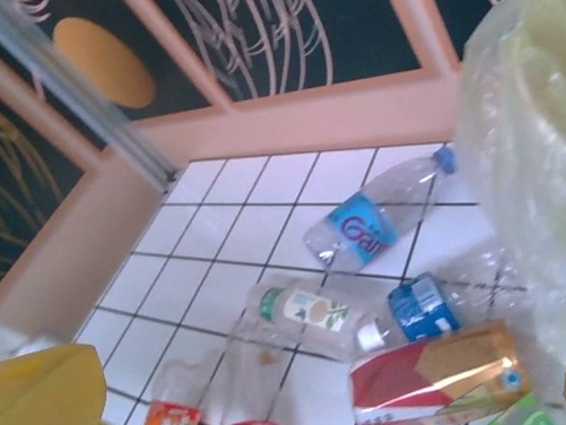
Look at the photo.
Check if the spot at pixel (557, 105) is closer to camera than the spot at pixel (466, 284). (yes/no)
yes

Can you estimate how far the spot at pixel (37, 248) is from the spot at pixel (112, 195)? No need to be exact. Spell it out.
sixteen centimetres

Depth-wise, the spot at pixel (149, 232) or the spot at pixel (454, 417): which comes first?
the spot at pixel (454, 417)

